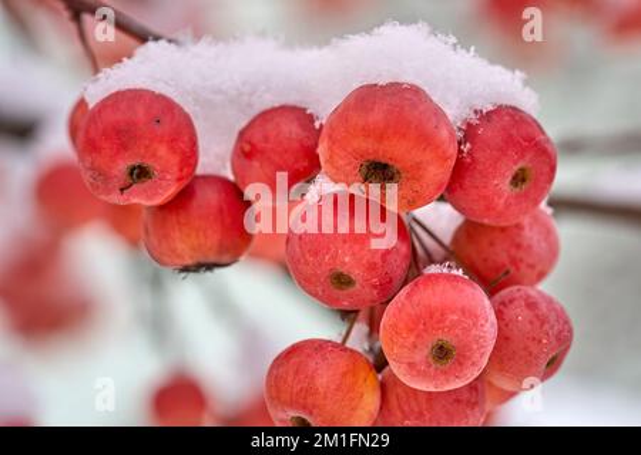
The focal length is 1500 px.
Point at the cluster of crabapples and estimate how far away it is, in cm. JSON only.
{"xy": [336, 266], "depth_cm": 27.2}
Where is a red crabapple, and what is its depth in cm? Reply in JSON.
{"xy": [391, 142], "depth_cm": 26.7}
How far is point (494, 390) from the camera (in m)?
0.293
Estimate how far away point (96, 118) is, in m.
0.281
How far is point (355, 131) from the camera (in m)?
0.267
